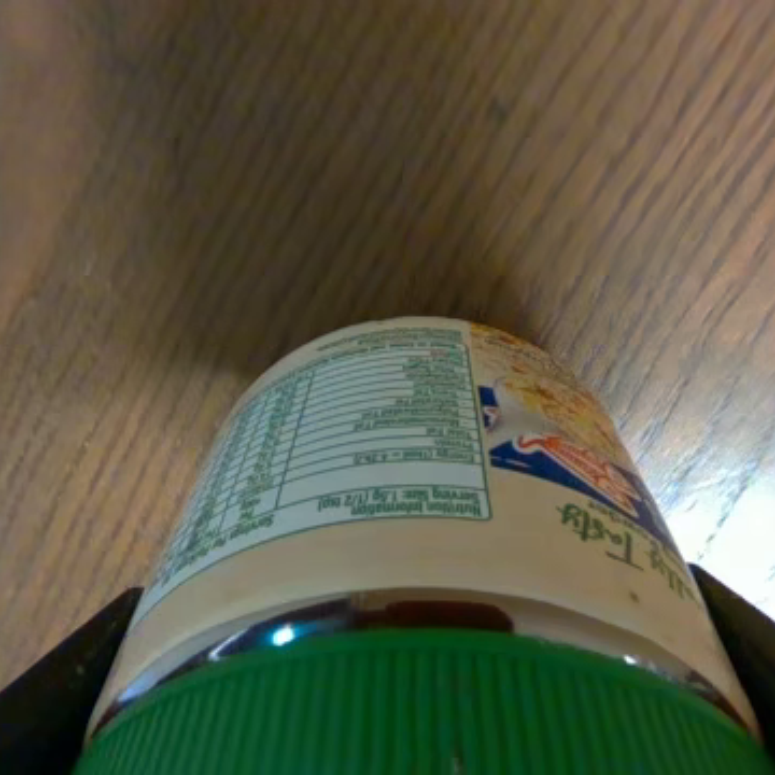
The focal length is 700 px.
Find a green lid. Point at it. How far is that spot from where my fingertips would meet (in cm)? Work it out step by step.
Where the fingertips would meet: at (394, 640), depth ≈ 9.5 cm
Green lid: at (390, 700), depth ≈ 5.1 cm
Ahead = object depth - fingertip depth = 5.1 - 9.5 = -4.4 cm
Right of the fingertips ≈ 0.0 cm
Down from the fingertips ≈ -1.2 cm
Distance = √(ahead² + right² + down²) = √((-4.4)² + 0.0² + (-1.2)²) = 4.6 cm
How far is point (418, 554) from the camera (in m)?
0.061
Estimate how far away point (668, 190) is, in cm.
11.8
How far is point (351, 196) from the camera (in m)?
0.127
